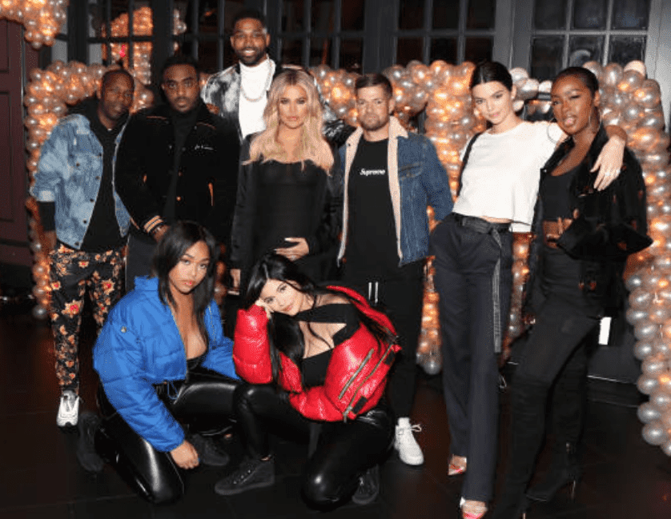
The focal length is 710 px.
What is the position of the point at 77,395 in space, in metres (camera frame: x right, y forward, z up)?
(-1.40, 3.84, -0.74)

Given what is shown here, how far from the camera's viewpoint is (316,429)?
3.02 metres

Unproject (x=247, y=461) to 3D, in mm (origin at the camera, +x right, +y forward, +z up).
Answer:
(-402, 3206, -919)

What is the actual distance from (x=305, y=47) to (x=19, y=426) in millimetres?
3476

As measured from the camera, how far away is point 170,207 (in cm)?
360

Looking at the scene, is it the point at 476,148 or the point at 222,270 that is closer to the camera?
the point at 476,148

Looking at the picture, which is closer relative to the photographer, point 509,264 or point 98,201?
point 509,264

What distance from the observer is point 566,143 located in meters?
2.77

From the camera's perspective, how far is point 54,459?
136 inches

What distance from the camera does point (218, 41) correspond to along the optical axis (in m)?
5.92

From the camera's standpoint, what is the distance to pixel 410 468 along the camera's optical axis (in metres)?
3.46

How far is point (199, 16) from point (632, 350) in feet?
14.1

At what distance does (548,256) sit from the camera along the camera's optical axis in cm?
280

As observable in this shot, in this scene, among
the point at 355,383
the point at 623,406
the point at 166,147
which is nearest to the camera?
the point at 355,383

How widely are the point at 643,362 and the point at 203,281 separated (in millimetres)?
2403

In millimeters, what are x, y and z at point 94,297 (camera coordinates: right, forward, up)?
(-1296, 3805, -203)

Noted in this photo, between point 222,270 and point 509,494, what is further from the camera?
point 222,270

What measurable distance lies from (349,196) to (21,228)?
465 centimetres

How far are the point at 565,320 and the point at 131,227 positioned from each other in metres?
2.20

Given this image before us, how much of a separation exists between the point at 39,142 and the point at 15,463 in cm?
314

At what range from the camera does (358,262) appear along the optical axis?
3.30m

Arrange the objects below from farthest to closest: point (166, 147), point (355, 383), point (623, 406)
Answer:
point (623, 406)
point (166, 147)
point (355, 383)

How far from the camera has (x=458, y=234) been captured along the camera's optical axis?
2.95 meters
